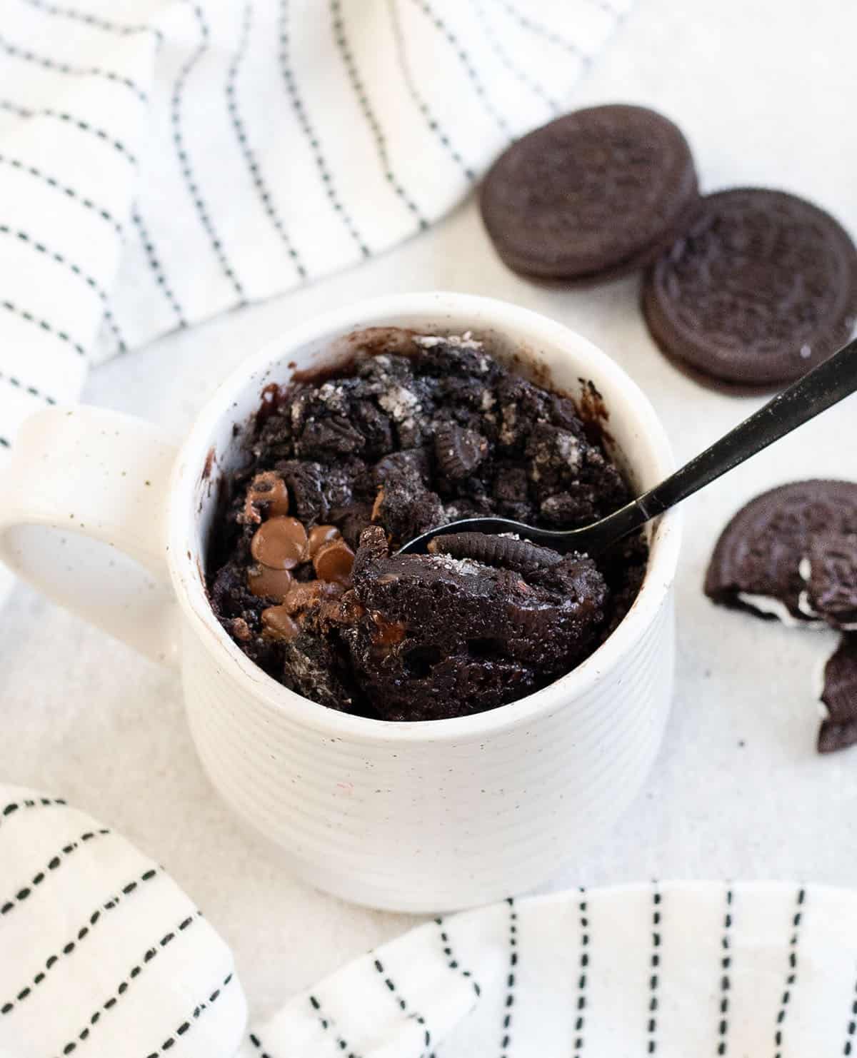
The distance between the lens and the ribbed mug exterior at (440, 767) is 12.4 inches.
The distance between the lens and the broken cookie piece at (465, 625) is 12.2 inches.
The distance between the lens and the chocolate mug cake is 13.1 inches.
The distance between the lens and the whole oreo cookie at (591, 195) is 17.6 inches.
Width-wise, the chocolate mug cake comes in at 2.8 inches.
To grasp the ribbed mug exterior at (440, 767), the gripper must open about 3.3 inches.
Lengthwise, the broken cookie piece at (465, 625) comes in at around 1.7 inches.
